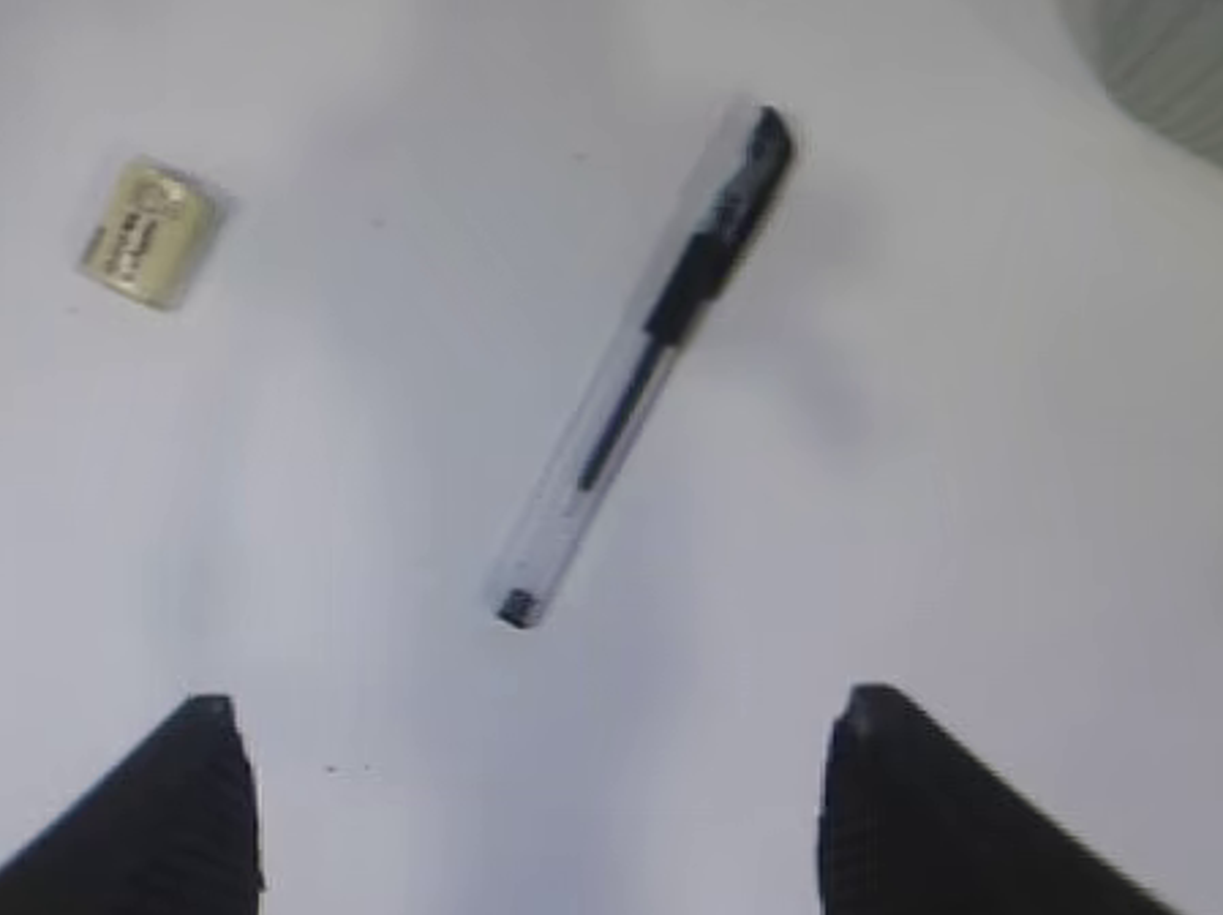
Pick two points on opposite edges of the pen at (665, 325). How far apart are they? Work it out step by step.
Real span: about 14.9 cm
Endpoints: (511, 625), (776, 112)
Span in the image = sqrt((776 - 511)^2 + (625 - 112)^2) = 577 px
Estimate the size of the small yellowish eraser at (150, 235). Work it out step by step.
Real span: about 3.3 cm
Endpoints: (124, 292), (179, 176)
Span in the image = sqrt((179 - 124)^2 + (292 - 176)^2) = 128 px
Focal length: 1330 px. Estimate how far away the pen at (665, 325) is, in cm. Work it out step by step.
Distance = focal length * real span / span in the image = 1330 * 14.9 / 577 = 34.3 cm
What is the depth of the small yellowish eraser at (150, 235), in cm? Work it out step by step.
Distance = focal length * real span / span in the image = 1330 * 3.3 / 128 = 34.3 cm
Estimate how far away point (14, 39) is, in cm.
36.3
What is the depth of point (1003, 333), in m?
0.34
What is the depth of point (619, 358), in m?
0.35
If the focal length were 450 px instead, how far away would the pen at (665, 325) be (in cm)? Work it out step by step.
Distance = focal length * real span / span in the image = 450 * 14.9 / 577 = 11.6 cm
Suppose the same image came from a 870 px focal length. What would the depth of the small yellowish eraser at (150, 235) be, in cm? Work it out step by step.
Distance = focal length * real span / span in the image = 870 * 3.3 / 128 = 22.4 cm
